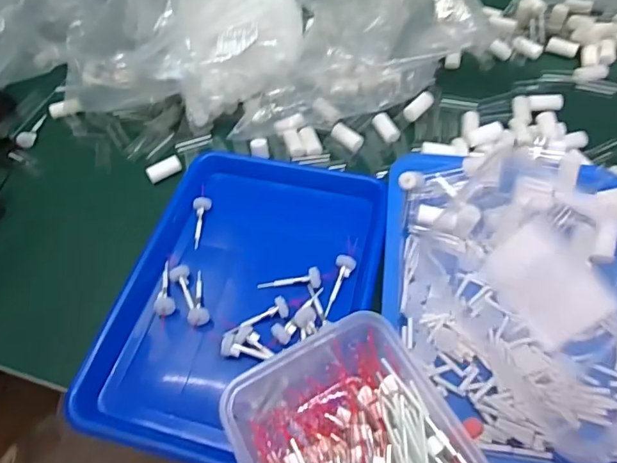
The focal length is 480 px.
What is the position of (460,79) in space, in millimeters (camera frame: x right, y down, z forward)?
(232, -235, 720)

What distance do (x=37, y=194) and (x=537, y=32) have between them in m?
0.762

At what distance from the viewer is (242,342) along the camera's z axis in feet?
1.588

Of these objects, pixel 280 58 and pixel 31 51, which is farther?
pixel 31 51

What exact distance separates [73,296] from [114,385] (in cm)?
28.5

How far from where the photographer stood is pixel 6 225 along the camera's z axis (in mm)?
613

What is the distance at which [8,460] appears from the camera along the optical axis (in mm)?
1049

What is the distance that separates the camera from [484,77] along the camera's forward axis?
713 millimetres

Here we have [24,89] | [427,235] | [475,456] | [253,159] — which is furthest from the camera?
[24,89]

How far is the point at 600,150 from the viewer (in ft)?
1.903

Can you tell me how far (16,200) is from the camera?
0.618m

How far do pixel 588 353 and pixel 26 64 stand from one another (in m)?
0.850

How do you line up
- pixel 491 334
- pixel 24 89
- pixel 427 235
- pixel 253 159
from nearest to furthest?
pixel 491 334
pixel 427 235
pixel 253 159
pixel 24 89

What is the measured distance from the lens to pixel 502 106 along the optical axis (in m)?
0.656

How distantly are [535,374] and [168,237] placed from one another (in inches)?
15.50

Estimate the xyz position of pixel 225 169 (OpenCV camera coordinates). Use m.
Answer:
(-0.105, -0.081, 0.606)

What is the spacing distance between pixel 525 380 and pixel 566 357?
4.5 cm

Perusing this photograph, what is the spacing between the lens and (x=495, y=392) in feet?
1.488

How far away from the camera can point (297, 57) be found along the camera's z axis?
643 millimetres

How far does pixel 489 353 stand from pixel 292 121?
0.363 meters

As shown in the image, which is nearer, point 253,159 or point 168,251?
point 168,251

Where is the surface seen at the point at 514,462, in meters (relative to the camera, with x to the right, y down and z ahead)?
(0.169, 0.186, 0.423)
